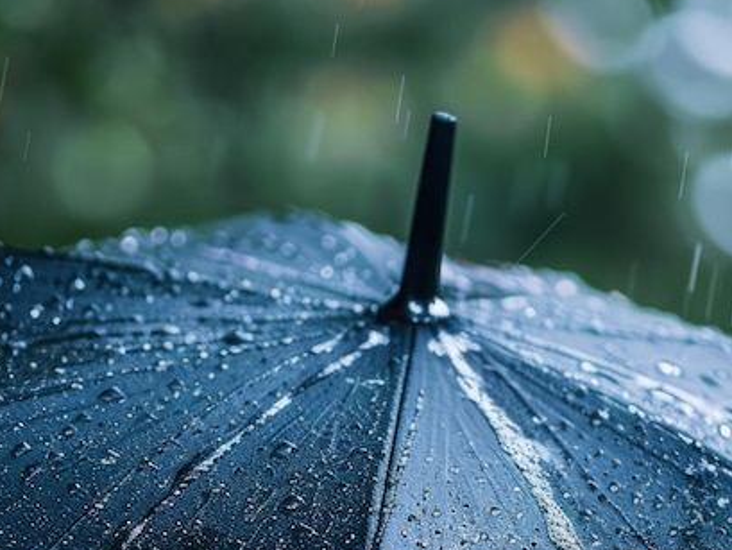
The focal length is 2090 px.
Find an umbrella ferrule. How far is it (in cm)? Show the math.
Location: (426, 232)
Edges: (412, 321), (444, 113)
Size in the image = sqrt((444 - 412)**2 + (321 - 113)**2) = 210 px
Actual size ~ 5.8 cm
Depth = focal length * actual size / size in the image = 2090 * 5.8 / 210 = 57.7 cm
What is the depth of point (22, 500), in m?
0.509
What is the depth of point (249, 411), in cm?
53.5
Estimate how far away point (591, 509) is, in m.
0.525
